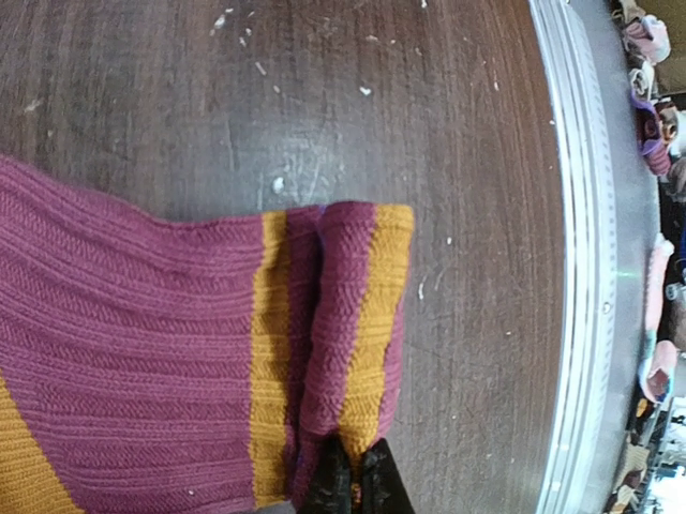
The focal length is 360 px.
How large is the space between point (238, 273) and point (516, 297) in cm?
13.5

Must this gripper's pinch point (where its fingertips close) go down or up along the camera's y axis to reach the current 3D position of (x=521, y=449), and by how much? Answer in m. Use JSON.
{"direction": "down", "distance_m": 0.056}

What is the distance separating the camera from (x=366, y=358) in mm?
80

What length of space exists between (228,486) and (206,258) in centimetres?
5.9

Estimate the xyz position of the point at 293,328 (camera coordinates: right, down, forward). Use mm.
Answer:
(-14, 14, 84)

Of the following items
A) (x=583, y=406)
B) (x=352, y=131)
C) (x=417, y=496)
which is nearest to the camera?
(x=352, y=131)

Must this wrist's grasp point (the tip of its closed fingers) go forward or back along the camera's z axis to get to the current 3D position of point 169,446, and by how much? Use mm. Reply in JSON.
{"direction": "back", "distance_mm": 24}

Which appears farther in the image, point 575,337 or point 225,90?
point 575,337

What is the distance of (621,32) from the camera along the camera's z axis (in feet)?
1.309

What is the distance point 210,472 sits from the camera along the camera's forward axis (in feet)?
0.248

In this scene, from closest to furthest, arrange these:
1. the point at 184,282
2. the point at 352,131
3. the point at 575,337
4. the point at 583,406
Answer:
the point at 184,282 → the point at 352,131 → the point at 575,337 → the point at 583,406

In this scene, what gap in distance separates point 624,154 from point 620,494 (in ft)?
1.824

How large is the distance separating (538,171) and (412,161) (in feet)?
0.333

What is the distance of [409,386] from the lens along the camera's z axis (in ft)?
0.398

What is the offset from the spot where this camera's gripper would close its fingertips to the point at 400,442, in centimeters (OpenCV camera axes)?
(1.6, 1.1, 2.7)

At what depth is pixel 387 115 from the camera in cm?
11.1

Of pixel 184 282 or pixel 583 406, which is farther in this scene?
pixel 583 406

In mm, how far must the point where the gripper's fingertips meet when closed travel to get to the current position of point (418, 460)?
48

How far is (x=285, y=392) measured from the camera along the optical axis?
84 mm

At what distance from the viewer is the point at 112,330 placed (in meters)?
0.062

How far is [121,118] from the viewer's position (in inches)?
2.61

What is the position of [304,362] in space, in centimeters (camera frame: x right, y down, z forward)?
(-1.1, 2.3, 8.5)

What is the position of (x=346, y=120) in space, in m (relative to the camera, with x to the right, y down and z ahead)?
(-0.002, -0.044, 0.102)

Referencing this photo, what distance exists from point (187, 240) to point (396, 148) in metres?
0.074

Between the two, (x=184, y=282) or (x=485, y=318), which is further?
(x=485, y=318)

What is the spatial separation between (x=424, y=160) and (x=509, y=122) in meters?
0.072

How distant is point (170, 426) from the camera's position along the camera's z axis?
7.0 cm
